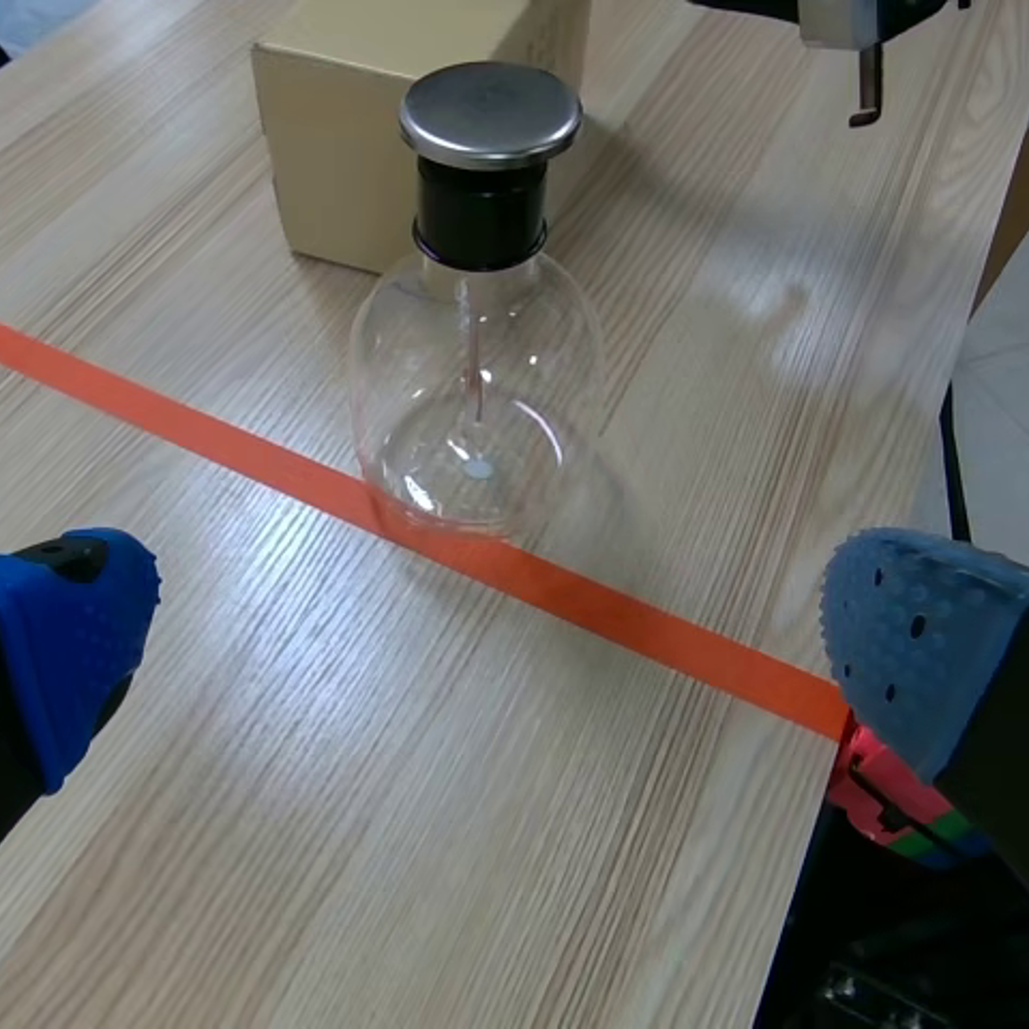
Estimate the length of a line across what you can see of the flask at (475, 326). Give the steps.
Actual size ≈ 15.5 cm
Edges: (475, 63), (475, 530)
Size in pixels = 530 − 63 = 467 px
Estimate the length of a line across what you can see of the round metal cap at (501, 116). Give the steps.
Actual size ≈ 4.6 cm
Edges: (401, 116), (582, 116)
Size in pixels = 582 − 401 = 181 px
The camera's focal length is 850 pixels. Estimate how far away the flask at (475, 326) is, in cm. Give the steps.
Depth = focal length × actual size ÷ size in pixels = 850 × 15.5 ÷ 467 = 28.2 cm
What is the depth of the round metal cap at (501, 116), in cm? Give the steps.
Depth = focal length × actual size ÷ size in pixels = 850 × 4.6 ÷ 181 = 21.6 cm
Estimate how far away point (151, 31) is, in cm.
54.7
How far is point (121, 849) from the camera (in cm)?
26.9
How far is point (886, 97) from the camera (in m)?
0.470
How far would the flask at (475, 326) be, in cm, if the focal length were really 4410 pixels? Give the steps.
Depth = focal length × actual size ÷ size in pixels = 4410 × 15.5 ÷ 467 = 146.4 cm
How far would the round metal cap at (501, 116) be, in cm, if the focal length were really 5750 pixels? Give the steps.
Depth = focal length × actual size ÷ size in pixels = 5750 × 4.6 ÷ 181 = 146.1 cm
